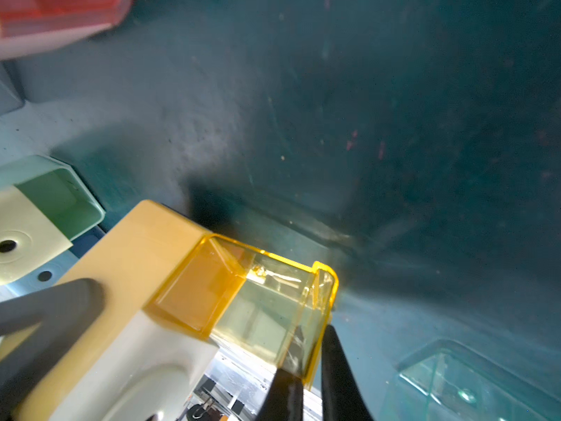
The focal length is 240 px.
the spot at (x=134, y=87) to the yellow pencil sharpener seen at (x=129, y=262) dist: 7 centimeters
camera depth of the yellow pencil sharpener seen at (x=129, y=262): 10 centimeters
deeper object, the spot at (x=434, y=212) vs the yellow tray seen at (x=274, y=302): the yellow tray seen at (x=274, y=302)
estimated 3D distance, the spot at (x=103, y=123) to the spot at (x=183, y=35): 9 centimeters
